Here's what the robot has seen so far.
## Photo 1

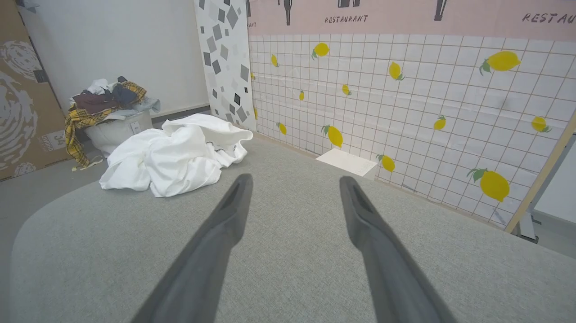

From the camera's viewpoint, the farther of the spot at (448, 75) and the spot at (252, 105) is the spot at (252, 105).
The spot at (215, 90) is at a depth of 158 centimeters.
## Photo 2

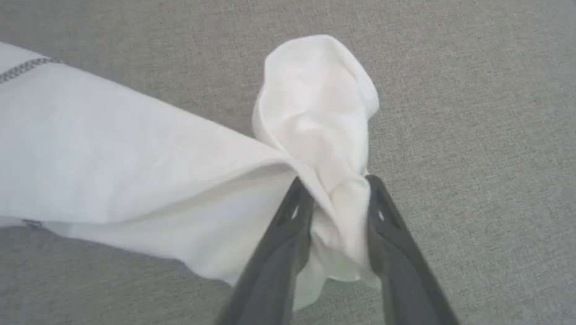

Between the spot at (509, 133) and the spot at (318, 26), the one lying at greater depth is the spot at (318, 26).
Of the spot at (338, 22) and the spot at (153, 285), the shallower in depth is the spot at (153, 285).
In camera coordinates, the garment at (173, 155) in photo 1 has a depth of 37 centimeters.
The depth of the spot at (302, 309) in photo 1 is 22 centimeters.
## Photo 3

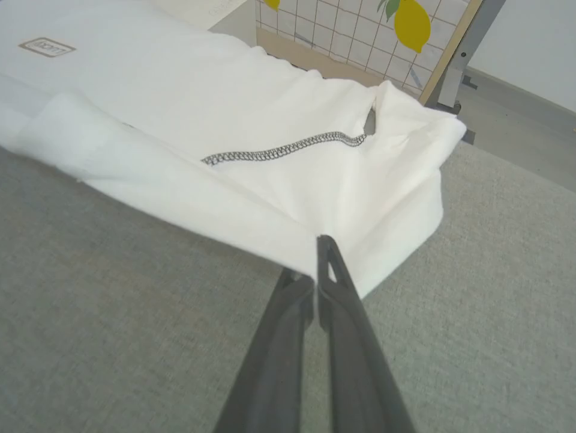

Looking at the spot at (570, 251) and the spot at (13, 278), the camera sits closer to the spot at (13, 278).
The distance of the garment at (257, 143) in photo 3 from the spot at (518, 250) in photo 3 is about 17 centimeters.
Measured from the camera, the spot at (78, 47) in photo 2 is 18 centimeters away.
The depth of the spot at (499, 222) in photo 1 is 70 centimeters.
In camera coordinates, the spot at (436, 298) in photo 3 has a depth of 15 centimeters.
